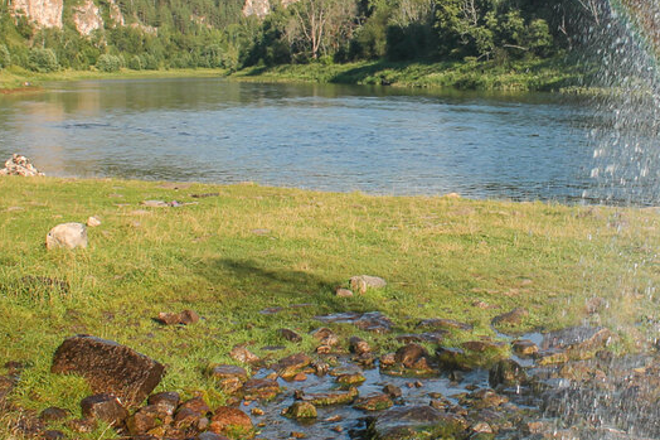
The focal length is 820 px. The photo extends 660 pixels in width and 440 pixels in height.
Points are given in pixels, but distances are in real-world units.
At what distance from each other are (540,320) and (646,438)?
433 centimetres

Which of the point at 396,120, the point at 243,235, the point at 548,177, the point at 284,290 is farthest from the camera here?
the point at 396,120

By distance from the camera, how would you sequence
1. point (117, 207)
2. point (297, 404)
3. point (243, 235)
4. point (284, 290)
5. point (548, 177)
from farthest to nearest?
point (548, 177)
point (117, 207)
point (243, 235)
point (284, 290)
point (297, 404)

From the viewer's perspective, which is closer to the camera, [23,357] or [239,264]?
[23,357]

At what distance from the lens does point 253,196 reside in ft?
86.9

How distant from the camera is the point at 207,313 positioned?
13314 mm

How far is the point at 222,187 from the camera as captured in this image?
28801 mm

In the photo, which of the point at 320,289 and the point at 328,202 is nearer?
the point at 320,289

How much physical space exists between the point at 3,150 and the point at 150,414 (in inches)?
1549

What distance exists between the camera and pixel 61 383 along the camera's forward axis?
9.99 meters

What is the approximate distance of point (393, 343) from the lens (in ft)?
39.5

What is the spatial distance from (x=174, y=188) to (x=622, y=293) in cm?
1762

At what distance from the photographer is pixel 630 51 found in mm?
69665

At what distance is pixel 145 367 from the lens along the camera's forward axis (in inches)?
399

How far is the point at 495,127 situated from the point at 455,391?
43.6 meters

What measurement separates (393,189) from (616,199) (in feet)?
27.2

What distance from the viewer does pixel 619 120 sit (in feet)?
176

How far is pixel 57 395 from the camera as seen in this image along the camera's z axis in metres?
9.79

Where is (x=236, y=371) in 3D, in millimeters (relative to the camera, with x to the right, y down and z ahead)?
(-1103, 1842, 10795)

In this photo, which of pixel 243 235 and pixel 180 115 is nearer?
pixel 243 235

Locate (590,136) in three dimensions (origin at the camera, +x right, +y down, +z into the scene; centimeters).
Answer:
(1505, -475, 4556)

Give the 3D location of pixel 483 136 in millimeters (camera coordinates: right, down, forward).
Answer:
(9089, -4910, 47623)

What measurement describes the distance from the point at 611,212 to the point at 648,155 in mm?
16672
